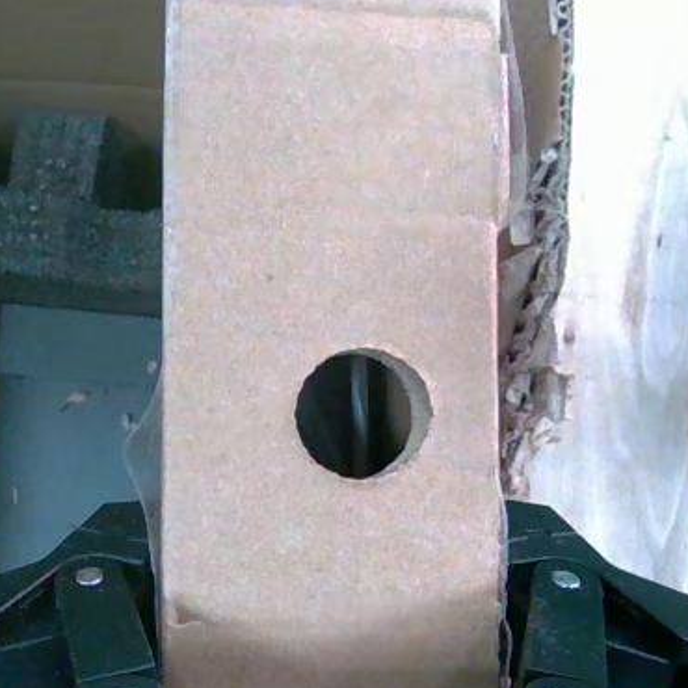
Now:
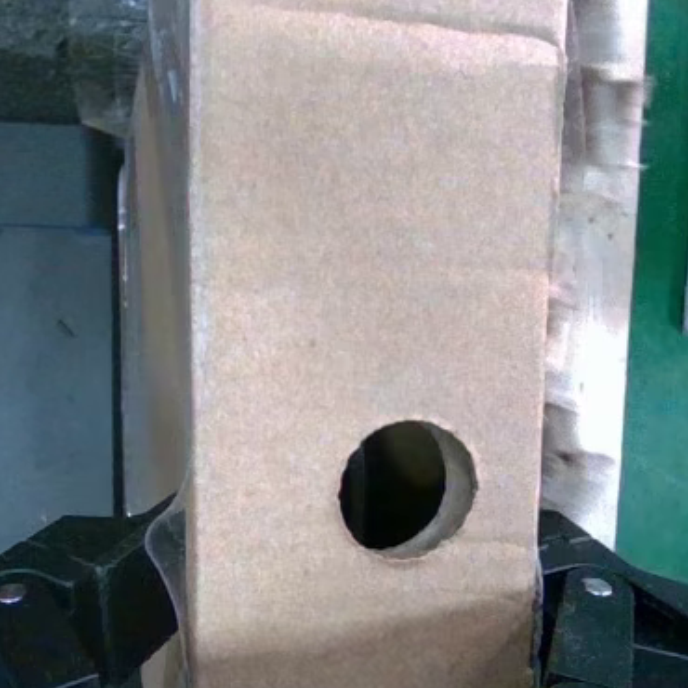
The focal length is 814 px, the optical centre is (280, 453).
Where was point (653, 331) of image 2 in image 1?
out of view
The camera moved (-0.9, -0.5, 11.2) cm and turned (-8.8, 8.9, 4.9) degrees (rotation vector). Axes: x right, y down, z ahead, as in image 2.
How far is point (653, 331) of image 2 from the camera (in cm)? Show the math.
Match in image 1: out of view, so can't triangulate
Depth by eye ≈ 119.5 cm
